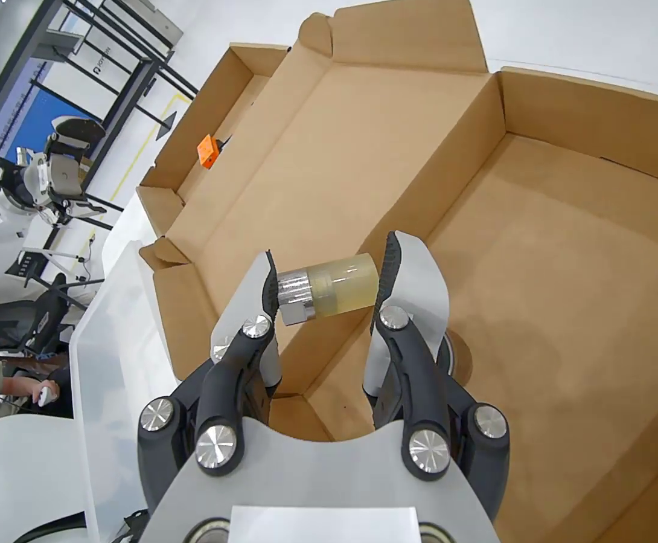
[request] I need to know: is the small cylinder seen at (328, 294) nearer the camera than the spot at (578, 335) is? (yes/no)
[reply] Yes.
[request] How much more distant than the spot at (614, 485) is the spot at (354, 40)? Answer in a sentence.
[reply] The front-to-back separation from the spot at (614, 485) back to the spot at (354, 40) is 0.119 m.
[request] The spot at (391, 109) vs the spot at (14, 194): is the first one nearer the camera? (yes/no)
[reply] Yes.
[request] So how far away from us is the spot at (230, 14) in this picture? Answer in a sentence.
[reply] Relative to the camera, the spot at (230, 14) sits at a depth of 2.454 m.
